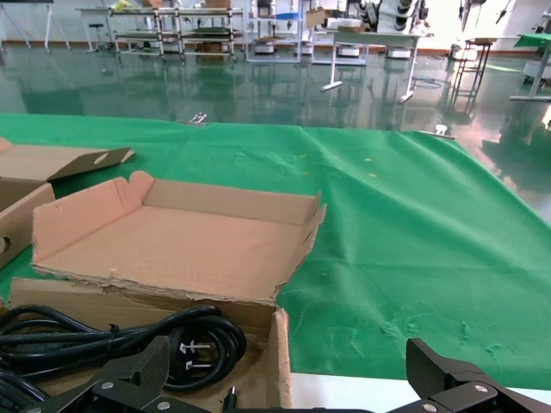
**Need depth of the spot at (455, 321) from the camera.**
0.291 meters

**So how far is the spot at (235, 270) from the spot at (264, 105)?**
2.869 meters

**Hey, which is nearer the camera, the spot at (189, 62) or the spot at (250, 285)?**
the spot at (250, 285)

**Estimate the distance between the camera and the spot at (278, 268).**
0.317 meters

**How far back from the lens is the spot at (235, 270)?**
0.310 meters

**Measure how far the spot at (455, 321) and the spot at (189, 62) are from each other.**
4.735 meters

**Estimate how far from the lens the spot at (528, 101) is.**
3.065 meters

